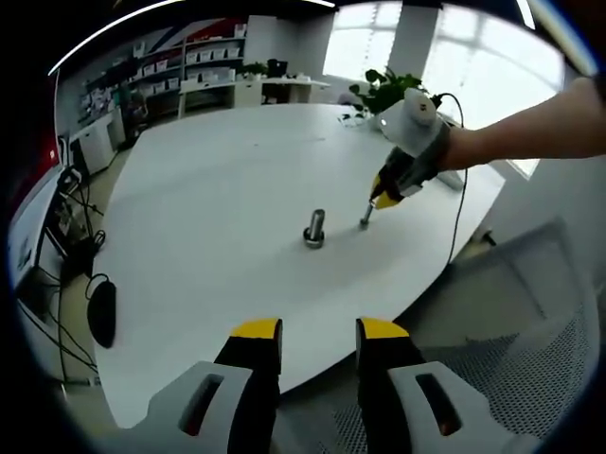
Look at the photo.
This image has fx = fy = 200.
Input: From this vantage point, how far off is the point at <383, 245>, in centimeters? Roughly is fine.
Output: I'd estimate 36 centimeters.
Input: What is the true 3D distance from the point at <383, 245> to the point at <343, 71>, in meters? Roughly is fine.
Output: ~4.06 meters
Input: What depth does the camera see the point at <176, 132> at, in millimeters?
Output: Estimated at 633 millimeters.
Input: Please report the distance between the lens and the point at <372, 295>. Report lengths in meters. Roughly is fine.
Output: Roughly 0.29 meters from the viewpoint.
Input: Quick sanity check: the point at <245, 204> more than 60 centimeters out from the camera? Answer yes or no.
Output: No
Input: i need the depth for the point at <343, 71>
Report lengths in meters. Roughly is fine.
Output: I'd say 2.95 meters.
